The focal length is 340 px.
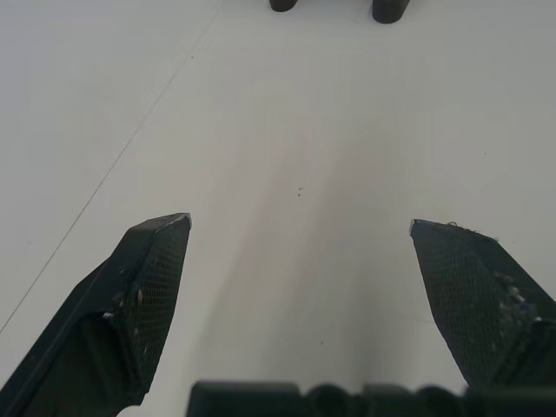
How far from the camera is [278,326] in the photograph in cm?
17.3

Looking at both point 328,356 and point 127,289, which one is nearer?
point 127,289

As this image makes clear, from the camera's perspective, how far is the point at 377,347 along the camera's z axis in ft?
0.468

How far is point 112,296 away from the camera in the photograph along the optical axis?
0.060 meters

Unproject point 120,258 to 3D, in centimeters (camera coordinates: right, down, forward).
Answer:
(-3.1, 1.0, 6.9)

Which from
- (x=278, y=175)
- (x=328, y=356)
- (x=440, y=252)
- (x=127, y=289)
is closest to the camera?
(x=127, y=289)

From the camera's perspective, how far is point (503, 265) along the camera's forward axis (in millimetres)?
68

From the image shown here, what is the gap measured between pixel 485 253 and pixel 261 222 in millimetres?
147

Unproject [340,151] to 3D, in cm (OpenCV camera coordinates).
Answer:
(4.0, -3.8, 21.8)

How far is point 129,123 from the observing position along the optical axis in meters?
0.283

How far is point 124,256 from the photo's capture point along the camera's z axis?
6.9cm

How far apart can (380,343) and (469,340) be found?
74mm

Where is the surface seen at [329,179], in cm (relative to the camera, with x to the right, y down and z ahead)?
(3.2, -1.9, 21.1)

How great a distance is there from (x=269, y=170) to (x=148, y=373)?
0.167m

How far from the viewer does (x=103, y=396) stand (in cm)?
6.3

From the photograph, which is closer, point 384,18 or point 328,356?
point 328,356

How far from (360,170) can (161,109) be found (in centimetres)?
17.4

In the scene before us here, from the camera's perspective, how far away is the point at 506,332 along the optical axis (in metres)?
0.063

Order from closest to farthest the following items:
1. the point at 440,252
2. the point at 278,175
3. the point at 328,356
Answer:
1. the point at 440,252
2. the point at 328,356
3. the point at 278,175

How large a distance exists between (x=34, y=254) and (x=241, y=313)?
17.3 cm

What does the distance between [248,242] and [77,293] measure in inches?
5.62

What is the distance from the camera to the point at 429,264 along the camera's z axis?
0.093 meters

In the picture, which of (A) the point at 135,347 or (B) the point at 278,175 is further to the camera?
(B) the point at 278,175
